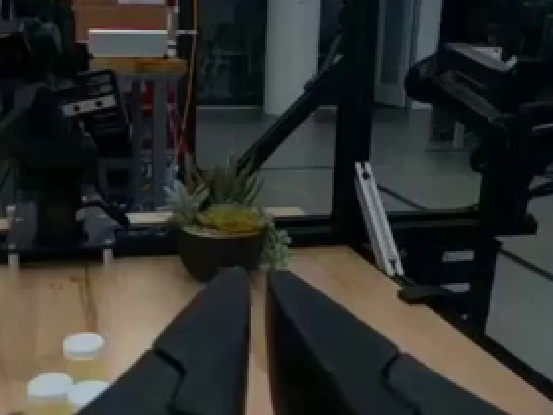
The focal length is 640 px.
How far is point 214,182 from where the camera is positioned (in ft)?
2.373

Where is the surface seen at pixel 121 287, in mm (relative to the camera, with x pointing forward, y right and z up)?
(668, -166, -85)

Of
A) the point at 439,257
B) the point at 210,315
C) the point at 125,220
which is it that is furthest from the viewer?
the point at 439,257

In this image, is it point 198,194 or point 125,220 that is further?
point 125,220

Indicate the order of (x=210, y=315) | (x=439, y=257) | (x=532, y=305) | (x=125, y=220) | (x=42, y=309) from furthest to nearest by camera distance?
(x=532, y=305)
(x=439, y=257)
(x=125, y=220)
(x=42, y=309)
(x=210, y=315)

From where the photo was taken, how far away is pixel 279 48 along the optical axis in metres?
5.298

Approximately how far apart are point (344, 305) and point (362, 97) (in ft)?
0.918

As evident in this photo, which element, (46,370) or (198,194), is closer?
(46,370)

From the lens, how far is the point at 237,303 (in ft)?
0.293

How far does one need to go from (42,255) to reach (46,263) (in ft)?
0.034

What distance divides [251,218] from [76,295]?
0.203 metres

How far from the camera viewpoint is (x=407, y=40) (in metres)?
5.375

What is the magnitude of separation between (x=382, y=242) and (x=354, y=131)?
145 mm

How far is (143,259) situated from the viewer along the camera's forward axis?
0.752 meters

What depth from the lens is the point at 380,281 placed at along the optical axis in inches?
29.25

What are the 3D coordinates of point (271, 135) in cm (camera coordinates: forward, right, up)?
(80.0, -0.9, 9.0)

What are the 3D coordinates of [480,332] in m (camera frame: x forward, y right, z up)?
(0.628, 0.190, -0.118)

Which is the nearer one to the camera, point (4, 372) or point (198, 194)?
point (4, 372)

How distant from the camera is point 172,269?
730 mm

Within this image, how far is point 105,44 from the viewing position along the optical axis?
237.4 cm

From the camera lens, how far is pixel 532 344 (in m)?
2.603

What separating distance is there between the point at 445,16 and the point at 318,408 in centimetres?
571.0

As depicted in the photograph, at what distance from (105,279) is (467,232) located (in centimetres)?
50.2
